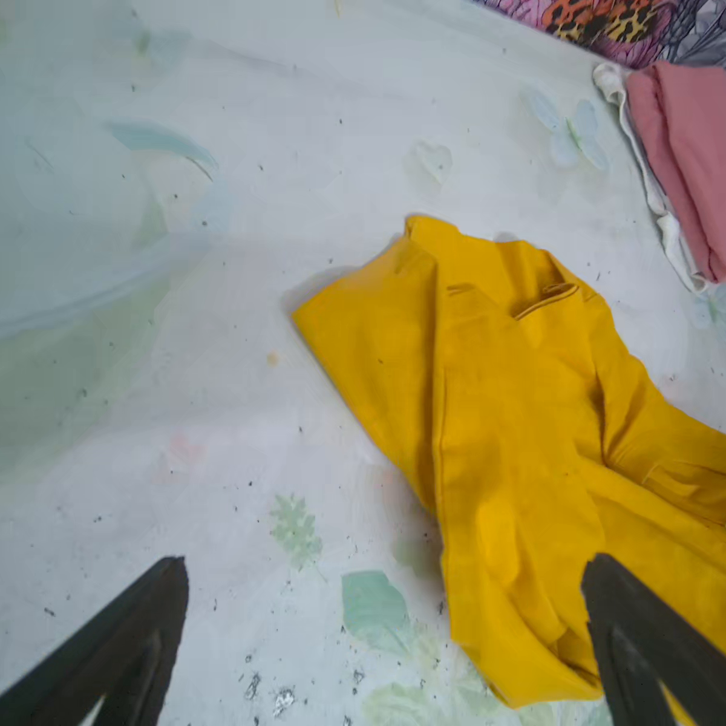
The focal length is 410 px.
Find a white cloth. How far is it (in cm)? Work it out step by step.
Location: (610, 77)
Edges: (606, 62), (701, 293)
Size in the image = sqrt((701 - 606)^2 + (293 - 62)^2) = 250 px
Physical size ≈ 25.7 cm
Distance = focal length * physical size / size in the image = 410 * 25.7 / 250 = 42.1 cm
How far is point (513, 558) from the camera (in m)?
0.225
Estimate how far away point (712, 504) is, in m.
0.283
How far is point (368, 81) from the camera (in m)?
0.302
